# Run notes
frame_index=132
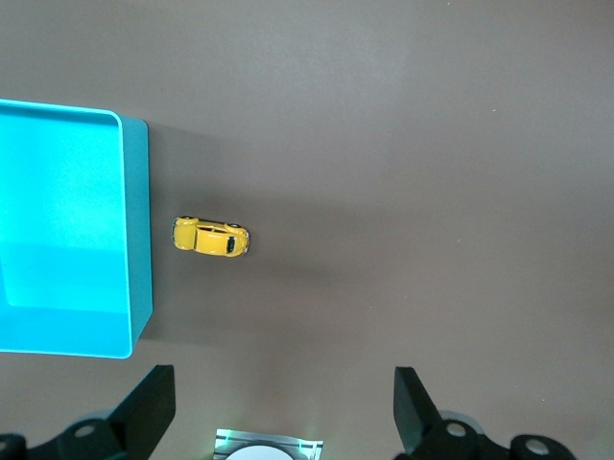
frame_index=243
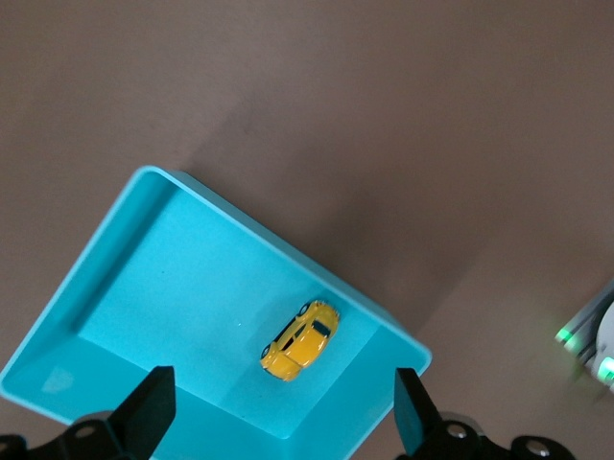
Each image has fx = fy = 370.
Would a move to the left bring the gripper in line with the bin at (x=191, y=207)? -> yes
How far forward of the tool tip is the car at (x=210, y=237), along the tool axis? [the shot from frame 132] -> 36.2 centimeters
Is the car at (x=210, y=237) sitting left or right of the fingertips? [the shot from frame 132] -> left
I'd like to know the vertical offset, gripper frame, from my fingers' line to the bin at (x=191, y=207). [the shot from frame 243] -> 7.0 centimeters up
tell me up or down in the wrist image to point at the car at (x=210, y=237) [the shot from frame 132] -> up
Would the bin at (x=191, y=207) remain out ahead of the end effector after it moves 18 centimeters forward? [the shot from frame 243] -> yes
